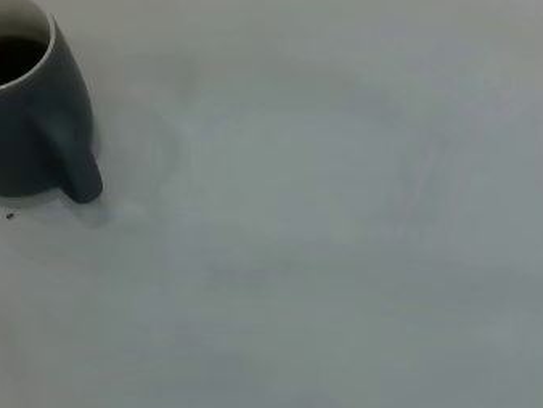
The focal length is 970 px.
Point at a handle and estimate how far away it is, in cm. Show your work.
Location: (58, 129)
Edges: (48, 106), (90, 201)
Apparent span = sqrt((90 - 48)^2 + (201 - 106)^2) = 104 px
Physical span: about 6.1 cm
Distance = focal length * physical span / apparent span = 970 * 6.1 / 104 = 56.9 cm
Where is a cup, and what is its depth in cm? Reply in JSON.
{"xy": [0, 97], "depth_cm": 52.1}
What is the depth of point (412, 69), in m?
0.64
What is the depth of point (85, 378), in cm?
52.4
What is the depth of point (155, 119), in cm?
61.5
